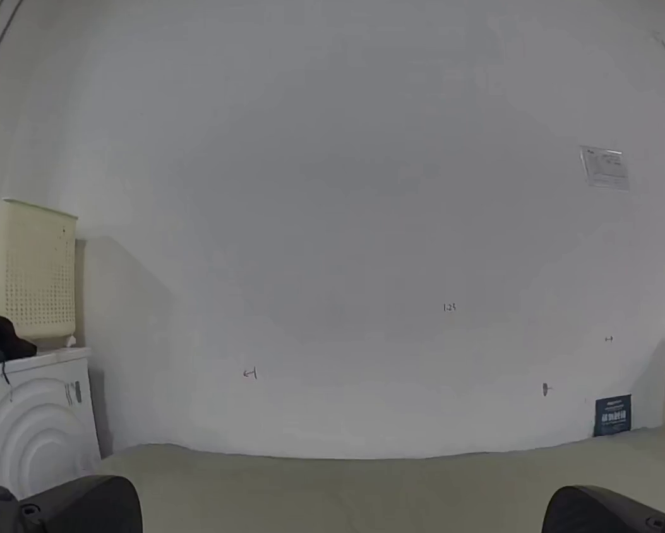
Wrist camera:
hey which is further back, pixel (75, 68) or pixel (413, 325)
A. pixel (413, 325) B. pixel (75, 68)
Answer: B.
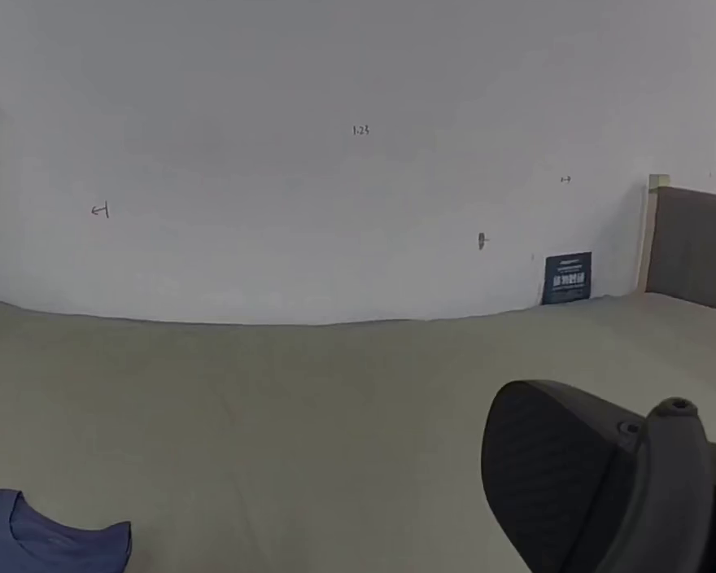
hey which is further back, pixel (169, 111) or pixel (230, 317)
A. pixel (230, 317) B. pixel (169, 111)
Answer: A.
